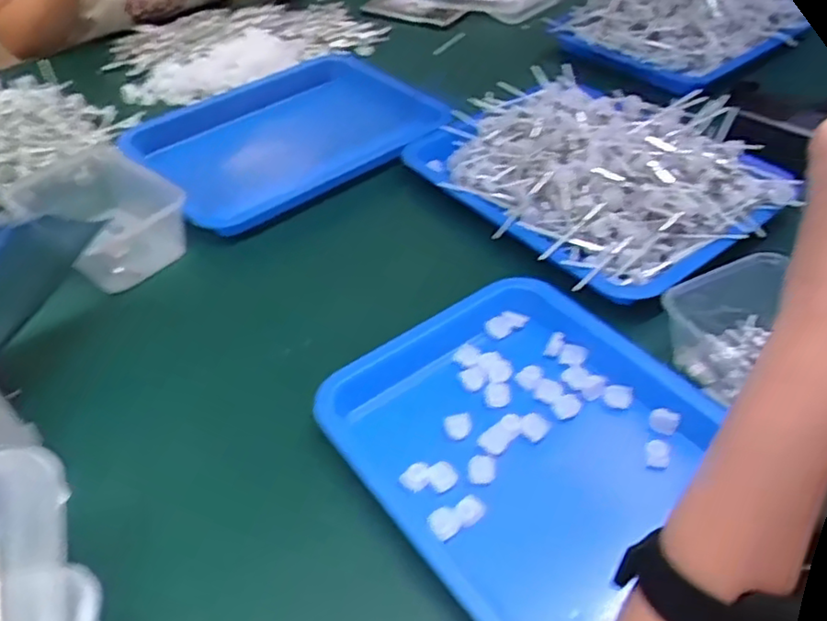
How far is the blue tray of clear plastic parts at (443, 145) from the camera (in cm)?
67.0
